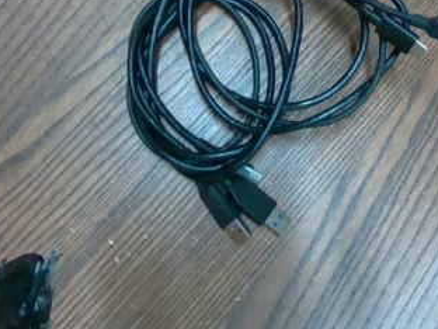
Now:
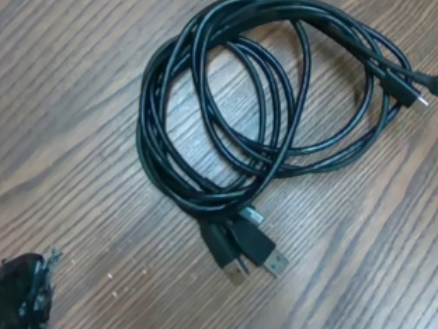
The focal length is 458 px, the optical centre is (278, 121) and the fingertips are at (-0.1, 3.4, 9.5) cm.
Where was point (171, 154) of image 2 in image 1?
[164, 117]
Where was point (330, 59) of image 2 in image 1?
[324, 10]
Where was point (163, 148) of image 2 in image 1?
[155, 110]
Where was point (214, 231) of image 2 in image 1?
[212, 191]
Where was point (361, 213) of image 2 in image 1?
[363, 166]
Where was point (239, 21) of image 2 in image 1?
out of view
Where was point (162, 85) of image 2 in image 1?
[149, 46]
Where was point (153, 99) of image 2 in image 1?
[142, 61]
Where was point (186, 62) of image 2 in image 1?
[173, 21]
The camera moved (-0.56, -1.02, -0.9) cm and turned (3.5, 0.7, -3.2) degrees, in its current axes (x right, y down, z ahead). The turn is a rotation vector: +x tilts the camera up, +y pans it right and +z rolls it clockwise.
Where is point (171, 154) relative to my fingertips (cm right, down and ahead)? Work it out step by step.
In image 1: (164, 117)
Lens distortion: small
Corrected for the turn = (164, 117) rotated by (-3.5, -0.7, 3.2) degrees = (158, 138)
Shift in y = 138 - 154 = -16 px
Pixels from centre = 138 - 121 = 17 px
Depth = (focal length * move down - pixels from centre * move ahead) / shift = (458 * (-1.02) - 17 * (-0.9)) / (-16) = (-467.16 - (-15.3)) / (-16) = -451.86 / (-16) = 28.2 cm
Right of the camera = (x - centre x) * depth / focal length = (171 - 278) * 28.2 / 458 = -6.6 cm
Down from the camera = (y - centre y) * depth / focal length = (154 - 121) * 28.2 / 458 = 2.0 cm
Offset = (right, down, depth) - fingertips = (-6.6, 2.0, 28.2) - (-0.1, 3.4, 9.5) = (-6.5, -1.4, 18.7) cm
Between the fingers? no
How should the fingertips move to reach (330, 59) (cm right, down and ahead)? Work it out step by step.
In image 1: (324, 10)
Lens distortion: small
Corrected for the turn = (324, 10) rotated by (-3.5, -0.7, 3.2) degrees = (323, 42)
Shift in y = 42 - 59 = -17 px
Pixels from centre = 42 - 121 = -79 px
Depth = (focal length * move down - pixels from centre * move ahead) / shift = (458 * (-1.02) - (-79) * (-0.9)) / (-17) = (-467.16 - 71.1) / (-17) = -538.26 / (-17) = 31.7 cm
Right of the camera = (x - centre x) * depth / focal length = (330 - 278) * 31.7 / 458 = 3.6 cm
Down from the camera = (y - centre y) * depth / focal length = (59 - 121) * 31.7 / 458 = -4.3 cm
Offset = (right, down, depth) - fingertips = (3.6, -4.3, 31.7) - (-0.1, 3.4, 9.5) = (3.7, -7.7, 22.2) cm
Between the fingers? no
